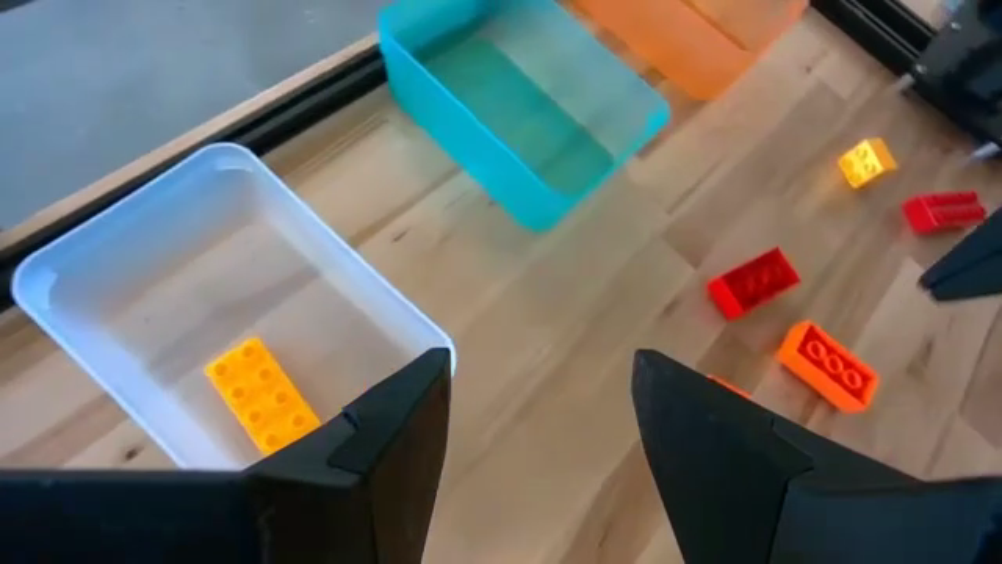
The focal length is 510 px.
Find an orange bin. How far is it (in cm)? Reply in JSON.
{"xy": [700, 39], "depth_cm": 41.9}
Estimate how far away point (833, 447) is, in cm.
6.6
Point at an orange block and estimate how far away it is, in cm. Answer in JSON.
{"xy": [811, 354], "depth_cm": 36.5}
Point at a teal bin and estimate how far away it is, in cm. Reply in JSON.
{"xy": [529, 102], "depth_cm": 42.3}
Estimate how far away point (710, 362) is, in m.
0.37
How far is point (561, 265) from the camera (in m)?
0.38
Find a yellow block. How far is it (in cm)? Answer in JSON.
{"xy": [868, 162], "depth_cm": 45.1}
